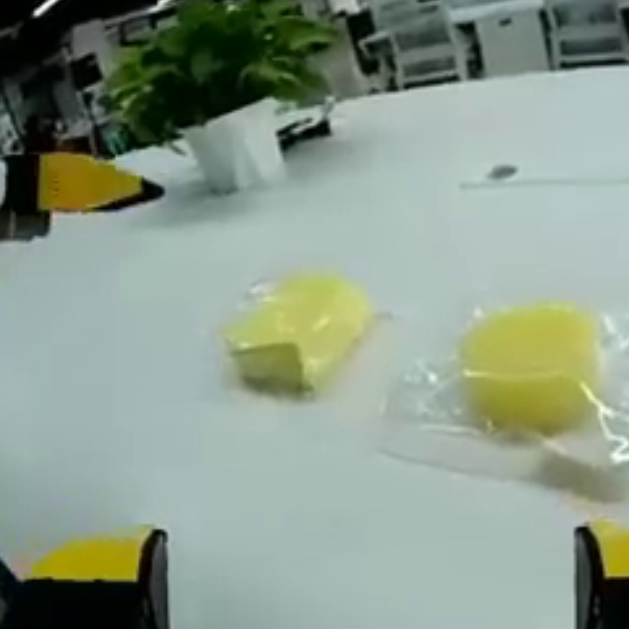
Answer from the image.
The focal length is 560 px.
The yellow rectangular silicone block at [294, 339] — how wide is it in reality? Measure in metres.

0.104 m

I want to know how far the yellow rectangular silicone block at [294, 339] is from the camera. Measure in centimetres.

36.7 cm

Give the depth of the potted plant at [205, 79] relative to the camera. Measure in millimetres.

731 mm

